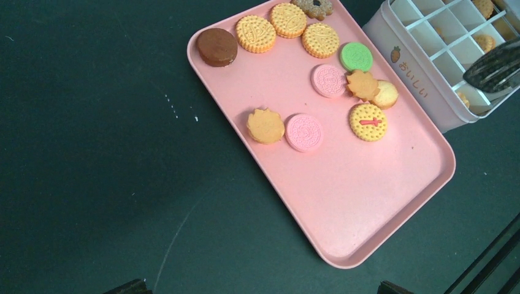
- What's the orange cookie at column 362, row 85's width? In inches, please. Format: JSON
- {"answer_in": 1.5}
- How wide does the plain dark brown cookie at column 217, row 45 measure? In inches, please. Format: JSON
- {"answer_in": 1.7}
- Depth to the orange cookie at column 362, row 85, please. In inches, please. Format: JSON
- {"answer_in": 12.7}
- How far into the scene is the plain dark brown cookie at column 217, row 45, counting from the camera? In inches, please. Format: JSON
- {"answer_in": 11.6}
